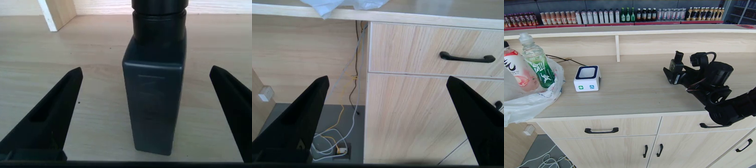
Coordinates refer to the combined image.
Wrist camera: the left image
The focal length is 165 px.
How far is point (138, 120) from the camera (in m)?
0.121
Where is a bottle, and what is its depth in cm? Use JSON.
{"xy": [158, 97], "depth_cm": 10.1}
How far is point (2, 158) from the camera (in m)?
0.058
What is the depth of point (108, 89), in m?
0.222
